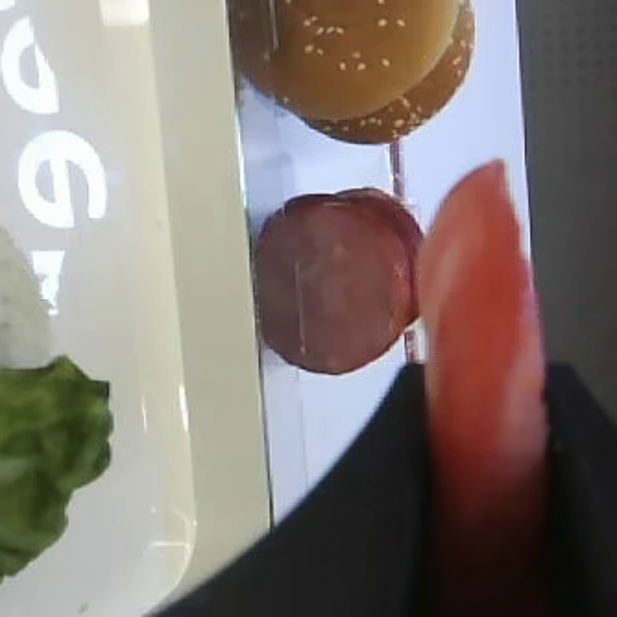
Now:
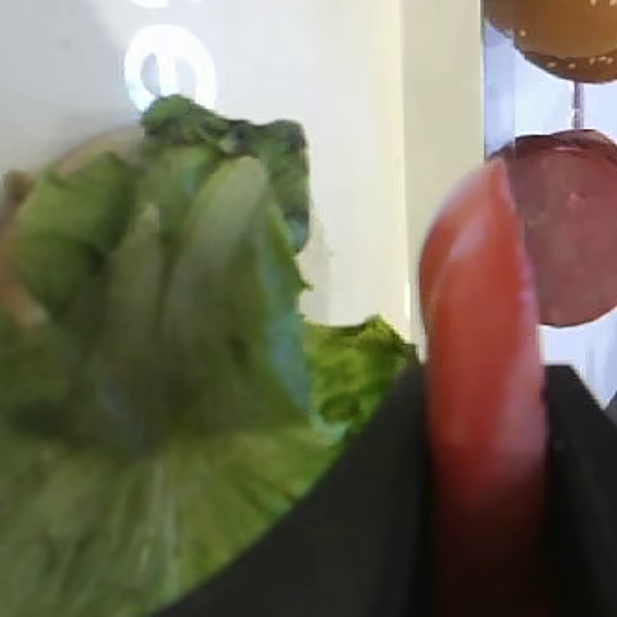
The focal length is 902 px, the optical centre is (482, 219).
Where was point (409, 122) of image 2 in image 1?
[171, 186]
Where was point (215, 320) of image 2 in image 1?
out of view
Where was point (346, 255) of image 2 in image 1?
[97, 314]
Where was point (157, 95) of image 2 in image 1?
out of view
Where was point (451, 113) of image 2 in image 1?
[210, 175]
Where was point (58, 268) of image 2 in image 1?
out of view
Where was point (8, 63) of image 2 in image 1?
out of view
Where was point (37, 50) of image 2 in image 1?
out of view
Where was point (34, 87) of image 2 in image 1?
out of view
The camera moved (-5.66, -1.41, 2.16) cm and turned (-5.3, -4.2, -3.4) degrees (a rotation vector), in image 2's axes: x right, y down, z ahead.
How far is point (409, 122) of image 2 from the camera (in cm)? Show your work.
In image 1: (171, 186)
Lens distortion: small
Without the rotation = (171, 186) rotated by (5.3, 4.2, 3.4) degrees = (246, 87)
Disparity in x = 246 - 409 = -163 px
Pixels from centre = 246 - 482 = -236 px
Depth = (focal length * move right - pixels from centre * move ahead) / disparity = (902 * (-5.66) - (-236) * 2.16) / (-163) = (-5105.32 - (-509.76)) / (-163) = -4595.56 / (-163) = 28.2 cm
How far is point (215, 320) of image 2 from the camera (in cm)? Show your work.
In image 1: out of view, so can't triangulate
Depth by eye ~ 15.6 cm
